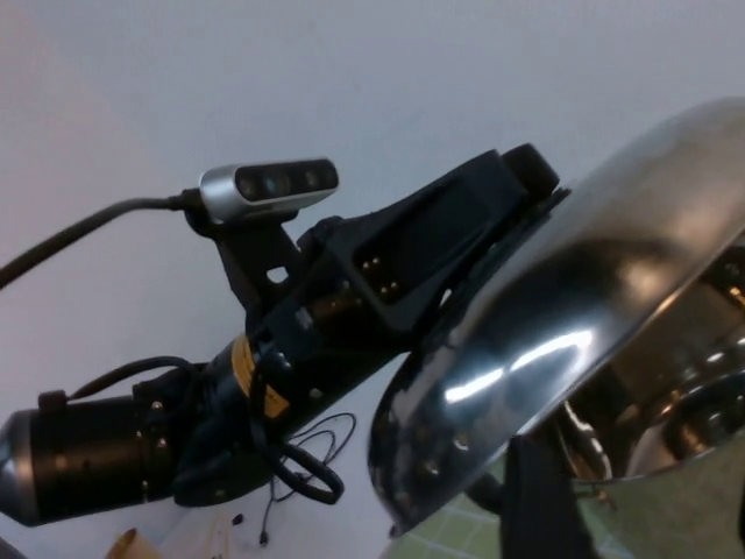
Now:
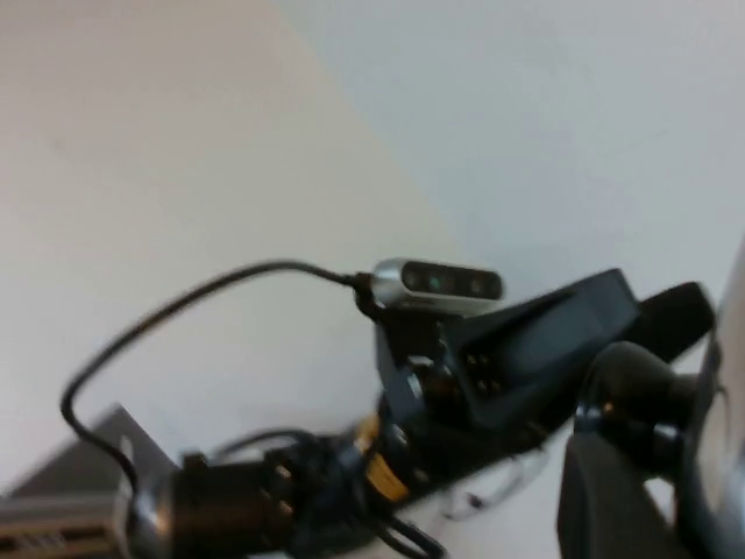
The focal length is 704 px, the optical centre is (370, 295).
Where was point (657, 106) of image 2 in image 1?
[405, 79]
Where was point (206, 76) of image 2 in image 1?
out of view
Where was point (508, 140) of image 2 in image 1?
[277, 119]
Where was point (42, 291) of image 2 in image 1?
out of view
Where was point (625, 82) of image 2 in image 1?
[377, 58]
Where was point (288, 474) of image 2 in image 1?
moved
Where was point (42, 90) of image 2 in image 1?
out of view
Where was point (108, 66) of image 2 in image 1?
out of view
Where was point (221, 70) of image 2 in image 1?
out of view
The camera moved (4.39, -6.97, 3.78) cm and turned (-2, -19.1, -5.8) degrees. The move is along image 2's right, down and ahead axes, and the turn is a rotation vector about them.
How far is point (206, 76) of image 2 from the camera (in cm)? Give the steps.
Same point in image 1: out of view, so can't triangulate
Depth ≈ 102.3 cm
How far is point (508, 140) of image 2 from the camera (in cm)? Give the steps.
Same point in image 1: (277, 119)
Lens distortion: small
Corrected for the turn = (277, 119) rotated by (2, 19.1, 5.8) degrees = (534, 93)
Parallax in y = 93 − 140 = -47 px
Pixels from centre = 93 − 295 = -202 px
Depth = (focal length × move down − pixels from centre × move ahead) ÷ parallax = (704 × (-6.97) − (-202) × 3.78) ÷ (-47) = (-4906.88 − (-763.56)) ÷ (-47) = -4143.32 ÷ (-47) = 88.2 cm
